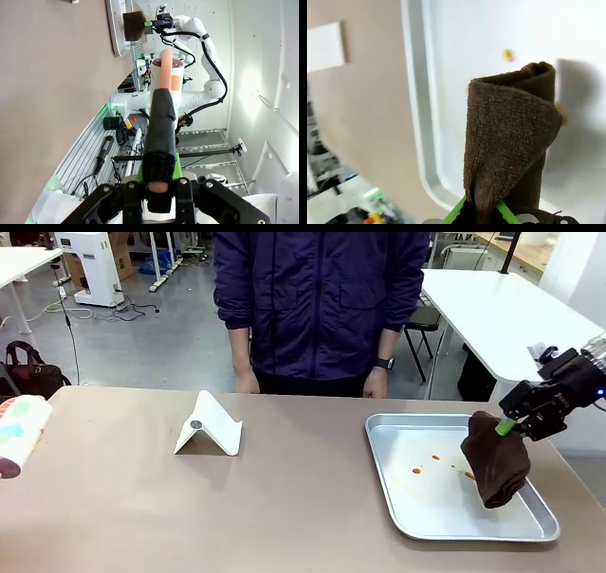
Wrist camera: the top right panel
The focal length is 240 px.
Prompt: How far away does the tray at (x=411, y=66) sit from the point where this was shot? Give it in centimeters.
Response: About 33.4 cm.

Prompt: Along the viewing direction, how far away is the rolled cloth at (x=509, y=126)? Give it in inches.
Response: About 4.1 in.

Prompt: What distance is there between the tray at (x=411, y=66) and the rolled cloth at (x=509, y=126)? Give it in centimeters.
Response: About 25.4 cm.

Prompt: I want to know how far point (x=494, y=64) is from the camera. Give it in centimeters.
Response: About 27.0 cm.

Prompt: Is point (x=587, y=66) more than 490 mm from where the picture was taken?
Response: No.

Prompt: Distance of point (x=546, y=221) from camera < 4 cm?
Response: No.

